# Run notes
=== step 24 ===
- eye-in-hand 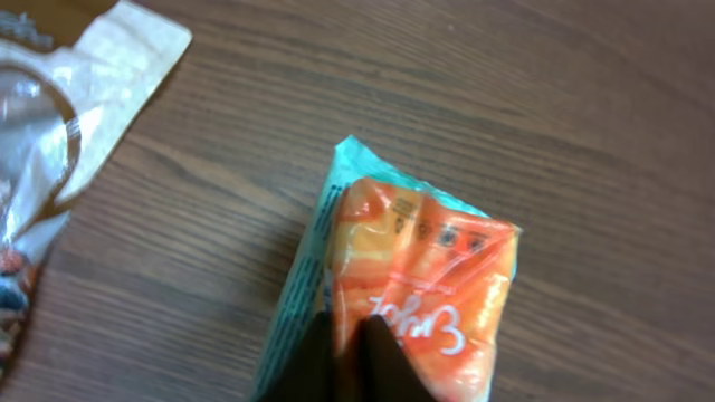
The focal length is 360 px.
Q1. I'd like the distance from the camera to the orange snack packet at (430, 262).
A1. 3.8 inches.

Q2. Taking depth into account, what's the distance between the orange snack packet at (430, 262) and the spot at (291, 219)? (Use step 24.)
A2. 5.4 inches.

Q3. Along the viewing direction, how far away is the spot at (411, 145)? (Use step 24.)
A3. 9.8 inches.

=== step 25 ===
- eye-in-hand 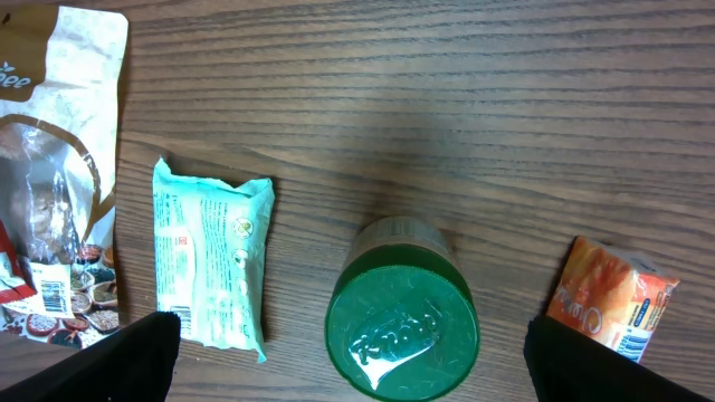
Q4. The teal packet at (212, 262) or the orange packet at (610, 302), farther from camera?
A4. The teal packet.

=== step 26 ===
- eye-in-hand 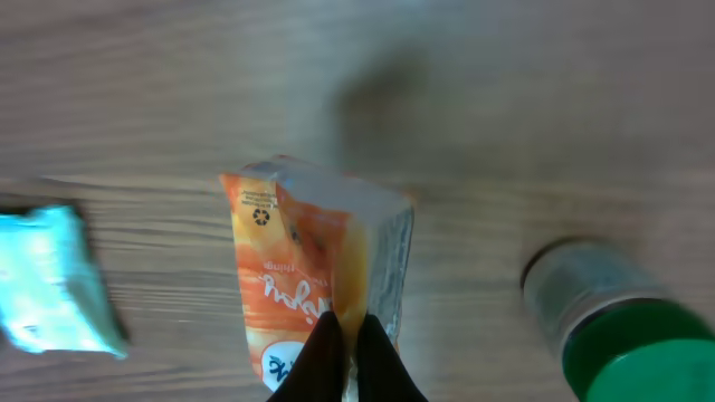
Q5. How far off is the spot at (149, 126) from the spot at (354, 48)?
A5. 5.1 inches.

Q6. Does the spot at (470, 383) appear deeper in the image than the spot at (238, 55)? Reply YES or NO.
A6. YES.

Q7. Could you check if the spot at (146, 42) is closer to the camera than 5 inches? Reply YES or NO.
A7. NO.

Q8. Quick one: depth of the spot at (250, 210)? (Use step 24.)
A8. 8.5 inches.

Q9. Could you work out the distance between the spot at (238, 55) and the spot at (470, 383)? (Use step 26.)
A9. 10.8 inches.

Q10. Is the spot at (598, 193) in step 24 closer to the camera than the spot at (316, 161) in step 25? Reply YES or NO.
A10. NO.

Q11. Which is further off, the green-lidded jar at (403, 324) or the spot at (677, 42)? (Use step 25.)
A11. The spot at (677, 42).

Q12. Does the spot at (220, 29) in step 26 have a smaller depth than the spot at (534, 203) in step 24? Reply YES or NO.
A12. YES.

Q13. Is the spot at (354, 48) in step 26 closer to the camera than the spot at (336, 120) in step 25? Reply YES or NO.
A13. YES.

